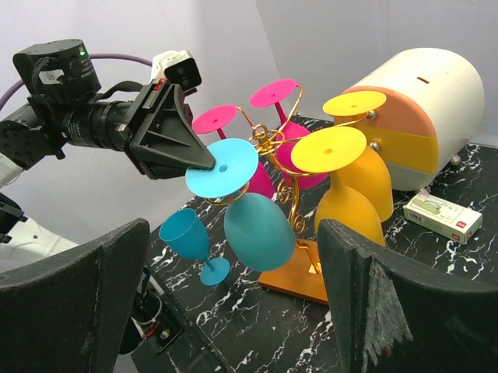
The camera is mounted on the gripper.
(1) Does the small box fit in 130 mm of space side to side?
Solution: yes
